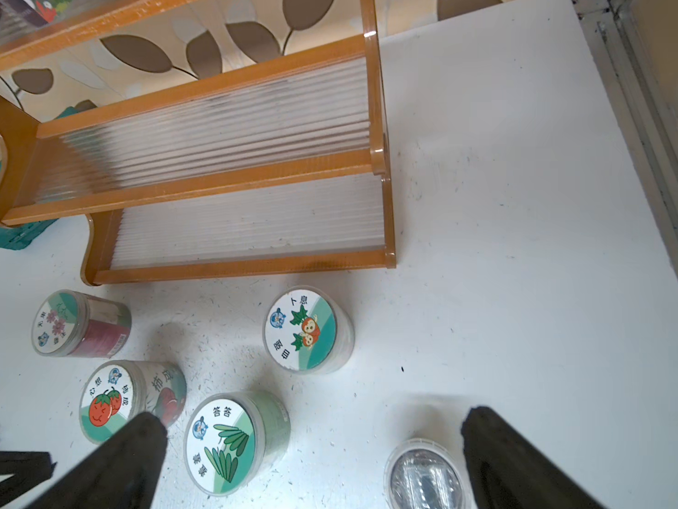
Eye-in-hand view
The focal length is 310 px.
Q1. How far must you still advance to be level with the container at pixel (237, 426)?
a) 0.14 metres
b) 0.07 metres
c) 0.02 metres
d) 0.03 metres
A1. a

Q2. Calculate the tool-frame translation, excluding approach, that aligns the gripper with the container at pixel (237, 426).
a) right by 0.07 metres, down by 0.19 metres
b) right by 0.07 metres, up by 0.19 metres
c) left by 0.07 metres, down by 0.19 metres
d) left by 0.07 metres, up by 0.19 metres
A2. c

